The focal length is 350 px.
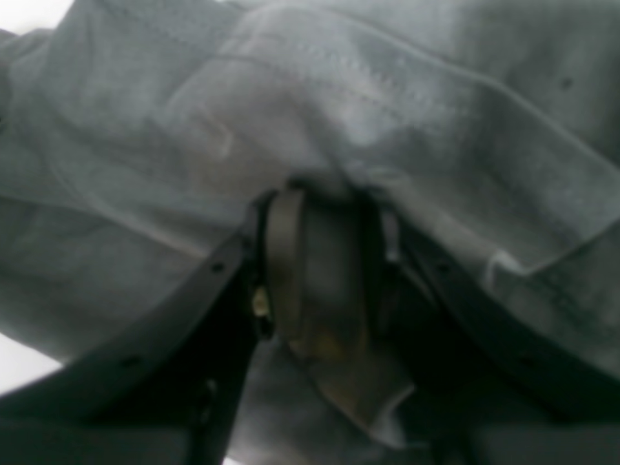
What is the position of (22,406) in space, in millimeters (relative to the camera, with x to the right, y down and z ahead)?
(-39, 24, 50)

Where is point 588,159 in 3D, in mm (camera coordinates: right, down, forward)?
(78, -20, 94)

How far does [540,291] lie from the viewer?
0.323 ft

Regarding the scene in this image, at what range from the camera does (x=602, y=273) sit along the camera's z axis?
0.095m

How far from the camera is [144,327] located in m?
0.066

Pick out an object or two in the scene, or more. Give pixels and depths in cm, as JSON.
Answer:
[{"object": "T-shirt", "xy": [435, 129], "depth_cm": 9.8}]

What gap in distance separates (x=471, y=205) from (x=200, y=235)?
0.276 feet

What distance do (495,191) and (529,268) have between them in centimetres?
2.5

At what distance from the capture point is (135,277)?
12.7 centimetres

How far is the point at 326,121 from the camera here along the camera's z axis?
98mm

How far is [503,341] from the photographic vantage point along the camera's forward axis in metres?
0.058

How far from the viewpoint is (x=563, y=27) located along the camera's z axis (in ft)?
0.306

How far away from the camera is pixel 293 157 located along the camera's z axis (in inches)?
4.07

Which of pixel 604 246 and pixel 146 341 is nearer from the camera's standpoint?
pixel 146 341

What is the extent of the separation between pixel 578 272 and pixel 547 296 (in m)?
0.011

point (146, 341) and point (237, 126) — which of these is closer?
point (146, 341)
